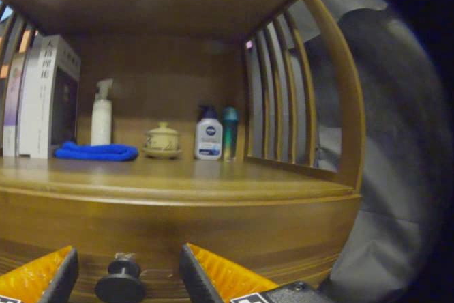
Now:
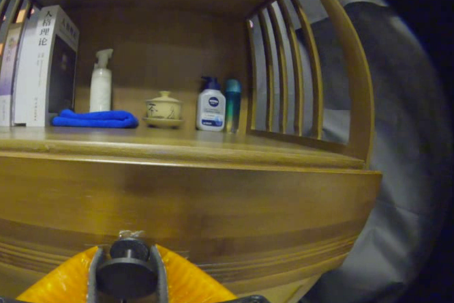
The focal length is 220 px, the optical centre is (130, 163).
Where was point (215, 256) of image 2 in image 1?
hidden
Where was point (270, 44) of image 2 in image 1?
[266, 67]
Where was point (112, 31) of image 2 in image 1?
[113, 59]
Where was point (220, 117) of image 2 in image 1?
[217, 145]
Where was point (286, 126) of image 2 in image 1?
[281, 153]
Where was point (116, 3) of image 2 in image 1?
[115, 31]
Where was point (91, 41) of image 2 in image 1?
[92, 69]
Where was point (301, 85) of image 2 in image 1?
[295, 111]
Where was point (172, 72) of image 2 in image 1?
[170, 101]
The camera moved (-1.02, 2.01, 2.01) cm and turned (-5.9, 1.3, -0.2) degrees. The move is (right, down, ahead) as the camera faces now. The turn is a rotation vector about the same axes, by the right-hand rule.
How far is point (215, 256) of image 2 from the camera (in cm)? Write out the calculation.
In image 1: hidden, so can't triangulate
Depth by eye ≈ 15.8 cm
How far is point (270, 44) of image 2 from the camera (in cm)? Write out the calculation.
In image 1: (266, 67)
Lens distortion: too large to triangulate
Depth by eye ≈ 31.5 cm
